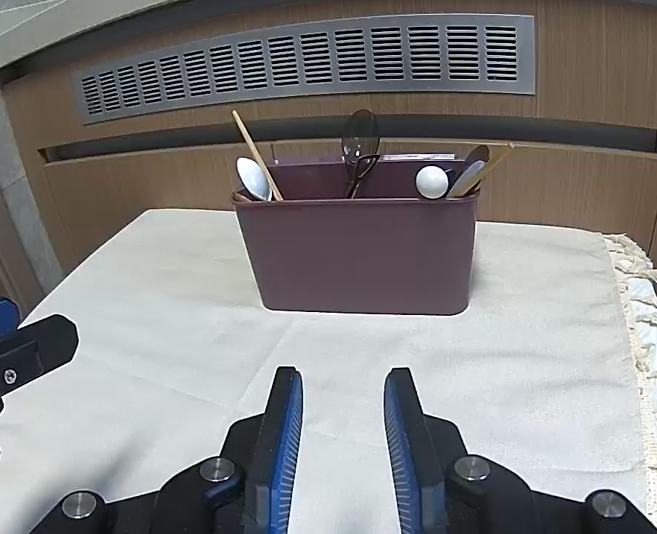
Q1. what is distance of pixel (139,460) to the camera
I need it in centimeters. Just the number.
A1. 27.3

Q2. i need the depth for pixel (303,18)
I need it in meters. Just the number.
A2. 0.427

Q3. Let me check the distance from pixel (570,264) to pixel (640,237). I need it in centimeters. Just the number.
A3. 12.9

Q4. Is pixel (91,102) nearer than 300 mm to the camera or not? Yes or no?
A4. no

